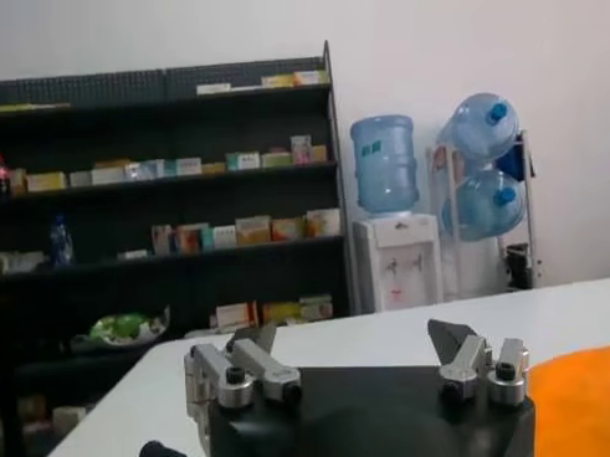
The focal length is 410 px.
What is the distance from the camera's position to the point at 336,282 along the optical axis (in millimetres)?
1988

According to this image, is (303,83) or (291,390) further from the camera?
(303,83)

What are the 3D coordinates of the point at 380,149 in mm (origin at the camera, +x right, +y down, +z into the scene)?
(310, -321, 1649)

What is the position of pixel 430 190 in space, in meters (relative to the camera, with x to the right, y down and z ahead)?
(0.615, -0.185, 1.958)

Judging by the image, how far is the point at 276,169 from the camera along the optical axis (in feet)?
5.74

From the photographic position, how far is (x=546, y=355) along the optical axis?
43.4 centimetres

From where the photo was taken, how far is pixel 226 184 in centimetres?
195.6

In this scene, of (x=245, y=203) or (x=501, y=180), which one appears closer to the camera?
(x=501, y=180)

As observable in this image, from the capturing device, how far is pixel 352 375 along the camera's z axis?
0.579 feet

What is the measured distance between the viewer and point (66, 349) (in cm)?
182.3

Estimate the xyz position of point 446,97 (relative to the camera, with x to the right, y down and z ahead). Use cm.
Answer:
(70.6, -65.2, 198.4)

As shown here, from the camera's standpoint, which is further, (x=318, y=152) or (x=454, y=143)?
(x=318, y=152)

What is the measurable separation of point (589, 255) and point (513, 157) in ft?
2.85

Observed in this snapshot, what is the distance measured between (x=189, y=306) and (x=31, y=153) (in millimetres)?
978

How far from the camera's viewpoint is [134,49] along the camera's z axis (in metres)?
1.92

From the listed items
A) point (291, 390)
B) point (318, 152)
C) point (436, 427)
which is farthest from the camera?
point (318, 152)

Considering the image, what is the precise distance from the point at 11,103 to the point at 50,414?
4.639ft

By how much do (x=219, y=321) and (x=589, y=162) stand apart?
2044 mm

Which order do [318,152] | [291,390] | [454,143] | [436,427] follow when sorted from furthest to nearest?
[318,152], [454,143], [291,390], [436,427]

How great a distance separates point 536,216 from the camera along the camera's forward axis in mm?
2045

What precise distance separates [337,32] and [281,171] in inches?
29.54

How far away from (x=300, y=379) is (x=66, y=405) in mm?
2207

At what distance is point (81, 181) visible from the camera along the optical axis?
1812 mm
